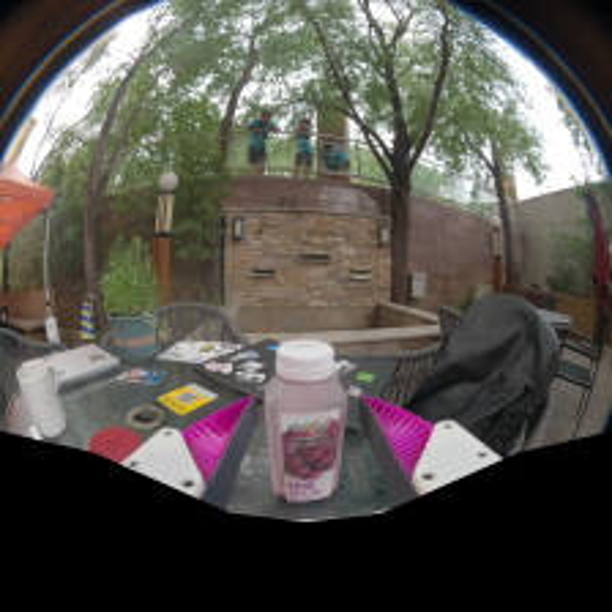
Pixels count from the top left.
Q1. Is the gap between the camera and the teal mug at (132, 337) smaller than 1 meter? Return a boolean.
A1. True

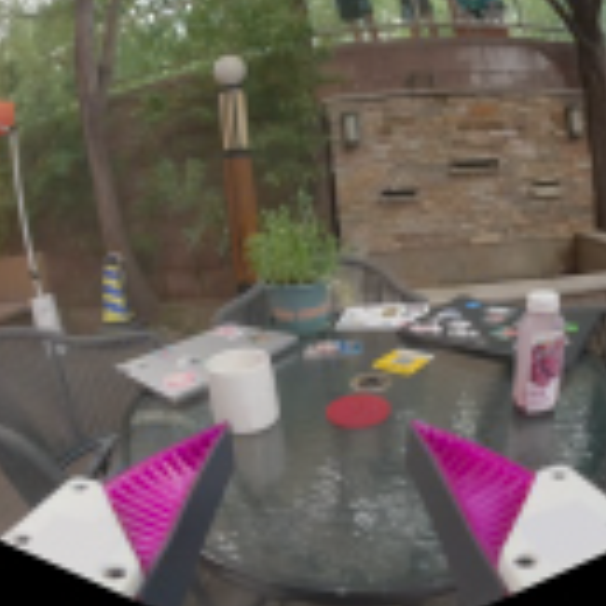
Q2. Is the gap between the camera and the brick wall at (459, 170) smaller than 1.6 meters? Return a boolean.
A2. False

